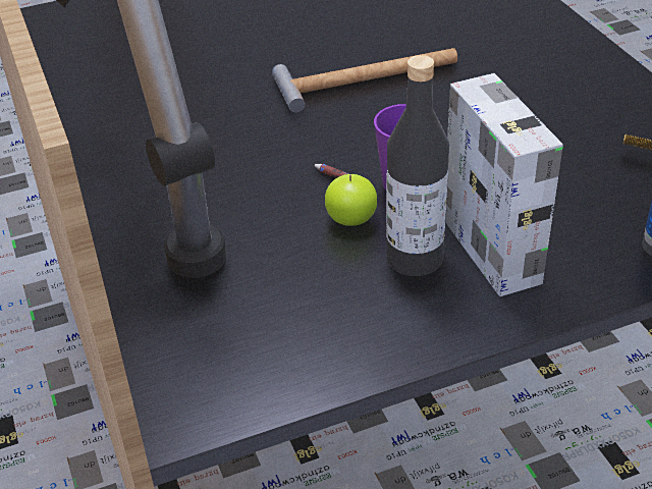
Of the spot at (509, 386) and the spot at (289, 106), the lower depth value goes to the spot at (289, 106).
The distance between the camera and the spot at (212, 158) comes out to 1.2 metres.
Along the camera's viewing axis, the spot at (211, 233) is 1.4 metres out.
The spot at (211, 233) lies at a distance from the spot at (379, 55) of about 0.6 metres.
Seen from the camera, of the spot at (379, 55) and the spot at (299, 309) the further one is the spot at (379, 55).
